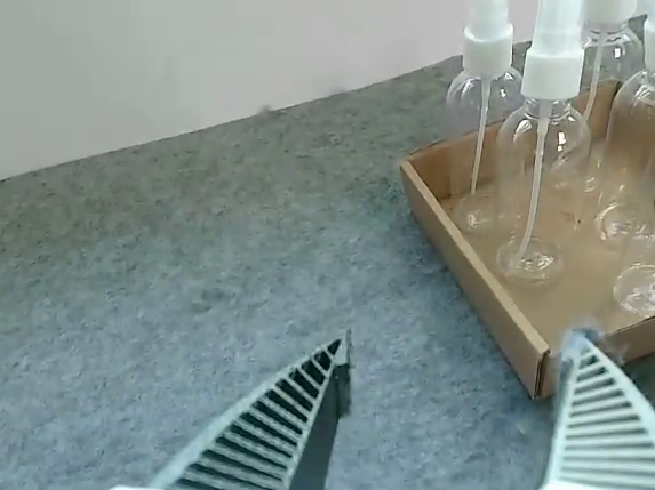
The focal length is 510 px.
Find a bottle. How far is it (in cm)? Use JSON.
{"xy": [544, 139], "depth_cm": 22.4}
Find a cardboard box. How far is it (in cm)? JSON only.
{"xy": [509, 316], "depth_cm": 22.5}
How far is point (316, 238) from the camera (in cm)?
33.7
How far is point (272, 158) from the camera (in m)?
0.40
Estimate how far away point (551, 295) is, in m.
0.28
